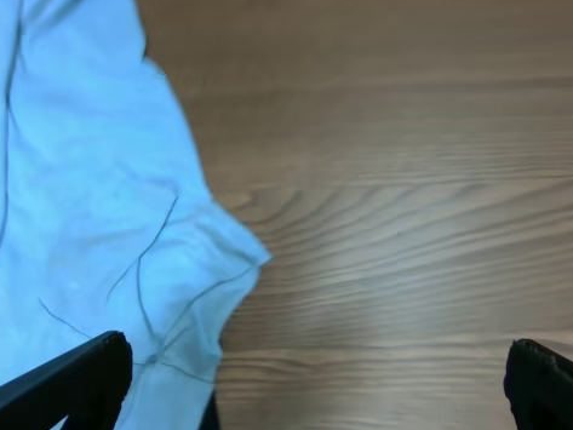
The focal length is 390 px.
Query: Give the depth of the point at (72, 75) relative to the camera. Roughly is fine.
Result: It's 34 cm away.
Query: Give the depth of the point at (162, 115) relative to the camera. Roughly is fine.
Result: It's 34 cm away.
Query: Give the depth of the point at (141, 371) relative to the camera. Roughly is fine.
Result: It's 29 cm away.
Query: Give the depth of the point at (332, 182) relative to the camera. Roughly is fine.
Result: It's 32 cm away.
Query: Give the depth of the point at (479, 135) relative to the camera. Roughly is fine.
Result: It's 32 cm away.
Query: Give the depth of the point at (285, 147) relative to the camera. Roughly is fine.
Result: It's 33 cm away.
